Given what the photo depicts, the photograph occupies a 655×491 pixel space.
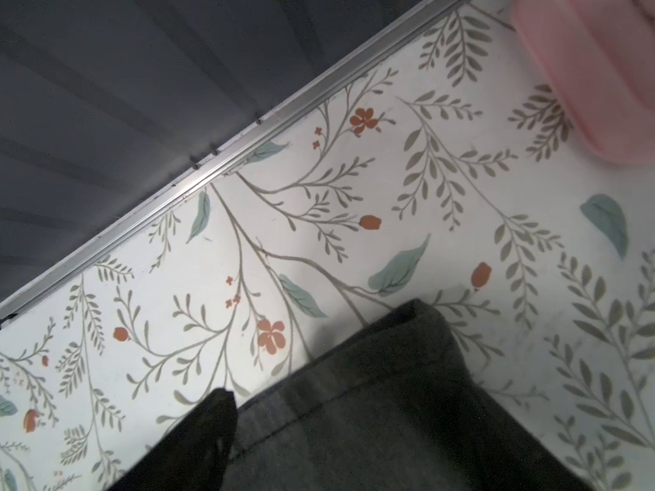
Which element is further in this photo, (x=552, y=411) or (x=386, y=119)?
(x=386, y=119)

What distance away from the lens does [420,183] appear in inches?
4.73

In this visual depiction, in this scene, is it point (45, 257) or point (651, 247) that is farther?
point (45, 257)

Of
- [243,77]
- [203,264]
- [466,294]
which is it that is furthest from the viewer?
[243,77]

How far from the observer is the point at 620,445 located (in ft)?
0.286

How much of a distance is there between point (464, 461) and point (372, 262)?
0.255 ft

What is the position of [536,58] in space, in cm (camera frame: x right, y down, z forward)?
(8.5, -7.1, 10.6)

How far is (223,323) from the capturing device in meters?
0.142

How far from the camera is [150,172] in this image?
213mm

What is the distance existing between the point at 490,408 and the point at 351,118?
123mm

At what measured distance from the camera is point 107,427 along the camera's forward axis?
0.513 ft

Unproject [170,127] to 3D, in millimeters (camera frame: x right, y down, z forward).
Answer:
(-104, -73, 188)

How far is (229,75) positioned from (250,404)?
0.173 m

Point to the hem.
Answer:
(414, 324)

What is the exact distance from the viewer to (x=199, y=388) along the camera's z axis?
0.464 feet

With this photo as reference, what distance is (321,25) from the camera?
0.163m

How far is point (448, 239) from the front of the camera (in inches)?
4.46

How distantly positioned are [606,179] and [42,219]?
1.071 ft
